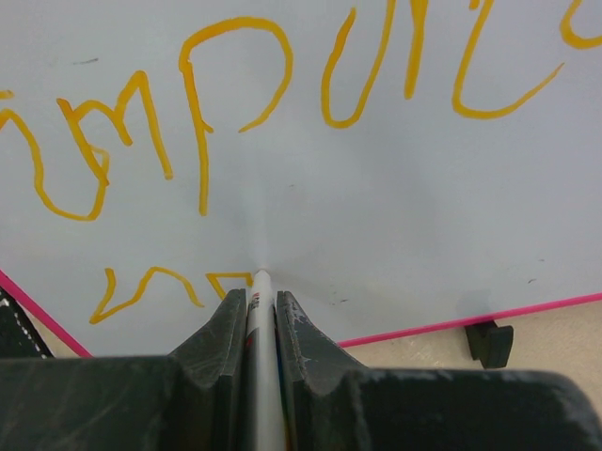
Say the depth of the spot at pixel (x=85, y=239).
The depth is 0.162 meters.
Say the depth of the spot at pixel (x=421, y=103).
The depth is 0.143 meters.
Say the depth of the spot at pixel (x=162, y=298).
The depth is 0.192 meters.
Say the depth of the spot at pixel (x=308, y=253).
The depth is 0.184 meters.
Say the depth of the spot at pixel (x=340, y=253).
The depth is 0.187 meters.
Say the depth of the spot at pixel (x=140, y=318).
The depth is 0.201 meters.
